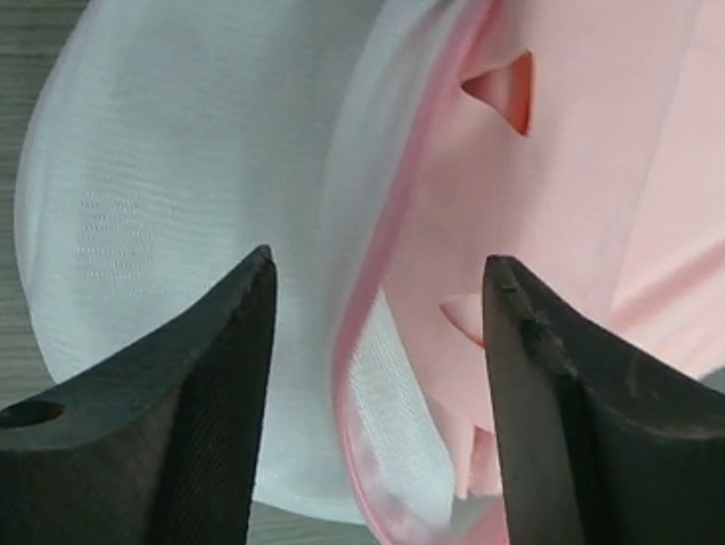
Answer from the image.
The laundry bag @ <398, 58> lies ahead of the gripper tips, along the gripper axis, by 4.3 cm.
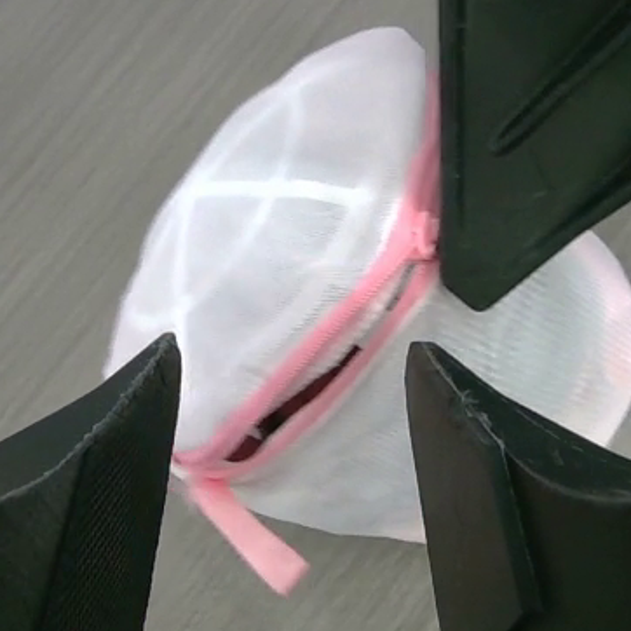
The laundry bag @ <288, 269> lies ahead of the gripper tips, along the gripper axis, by 2.1 cm.
